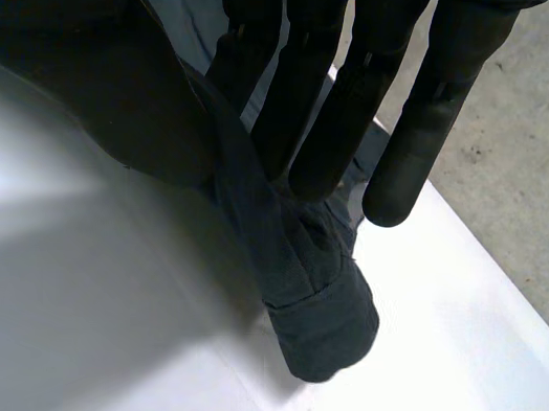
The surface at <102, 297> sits 144 mm from the camera.
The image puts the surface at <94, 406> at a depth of 120 mm.
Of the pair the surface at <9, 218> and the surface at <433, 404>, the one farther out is the surface at <433, 404>.
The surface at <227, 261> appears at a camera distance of 202 mm.
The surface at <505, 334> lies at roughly 424 mm from the camera.
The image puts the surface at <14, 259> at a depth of 130 mm.
